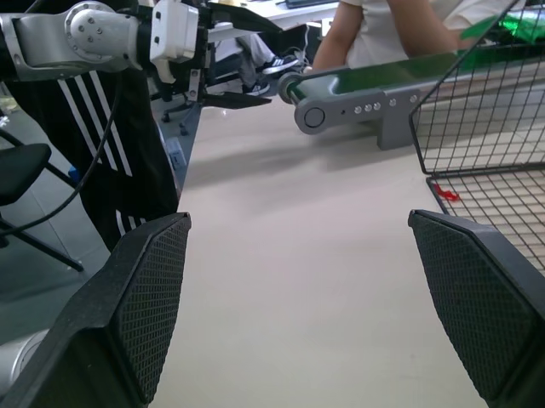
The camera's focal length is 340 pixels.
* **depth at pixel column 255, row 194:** 354 mm.
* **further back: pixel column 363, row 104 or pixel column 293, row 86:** Pixel column 293, row 86.
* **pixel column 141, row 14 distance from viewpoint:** 319 mm.
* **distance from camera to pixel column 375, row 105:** 360 mm.
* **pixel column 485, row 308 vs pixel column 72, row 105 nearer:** Pixel column 485, row 308.
